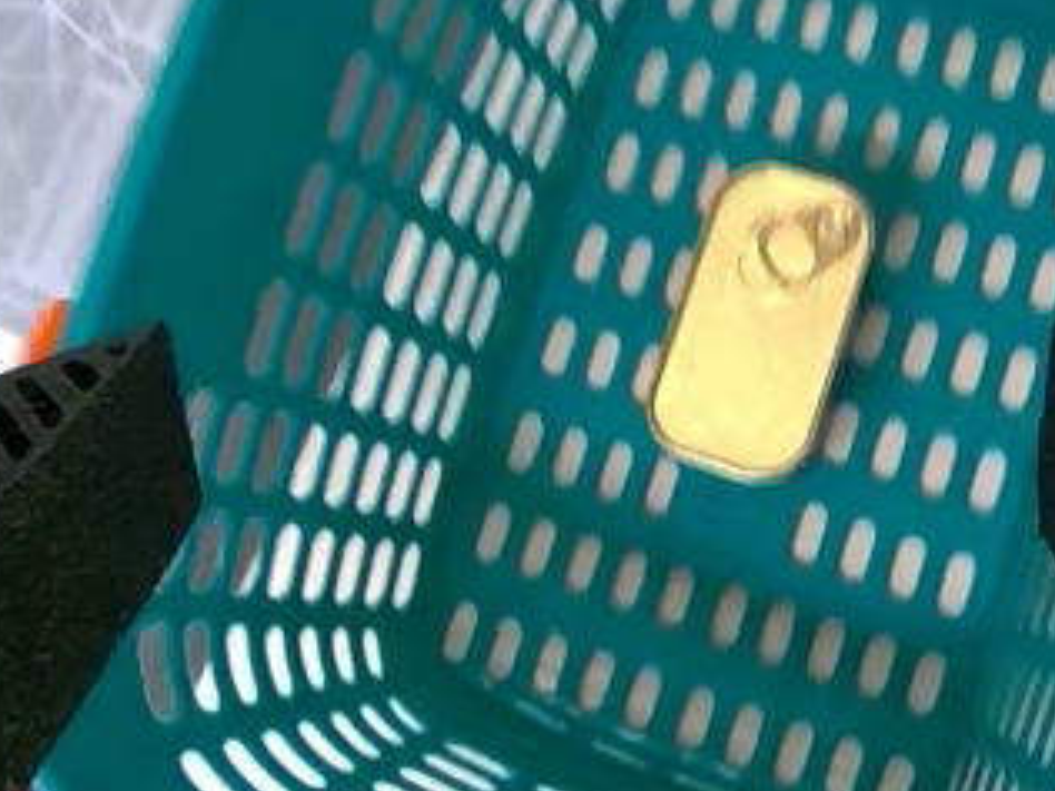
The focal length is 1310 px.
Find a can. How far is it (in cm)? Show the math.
Pixel: (762, 328)
Edges: (714, 475), (810, 173)
Size in the image = sqrt((810 - 714)^2 + (475 - 173)^2) = 317 px
Real size: about 10.5 cm
Depth = focal length * real size / size in the image = 1310 * 10.5 / 317 = 43.4 cm
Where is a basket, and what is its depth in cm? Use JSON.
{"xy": [161, 215], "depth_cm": 30.5}
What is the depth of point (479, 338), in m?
0.466
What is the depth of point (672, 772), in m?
0.456
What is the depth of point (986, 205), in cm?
47.5
